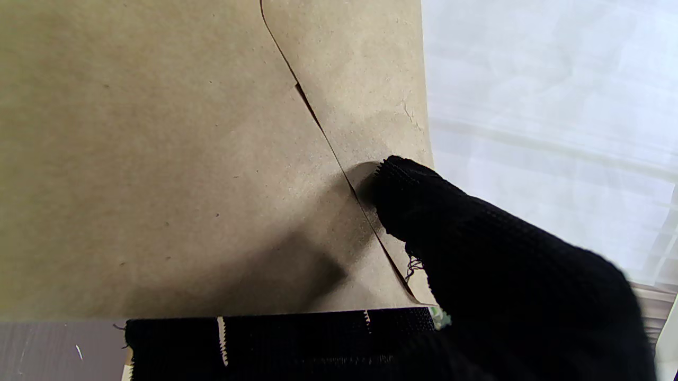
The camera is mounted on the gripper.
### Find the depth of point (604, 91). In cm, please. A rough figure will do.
53

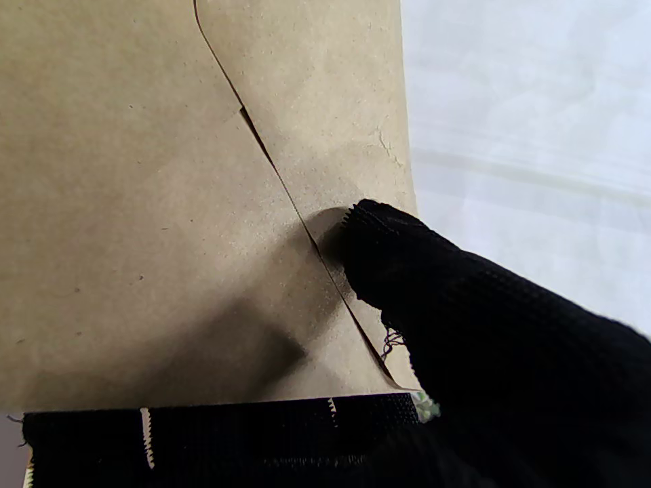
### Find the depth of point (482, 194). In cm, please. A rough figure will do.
57

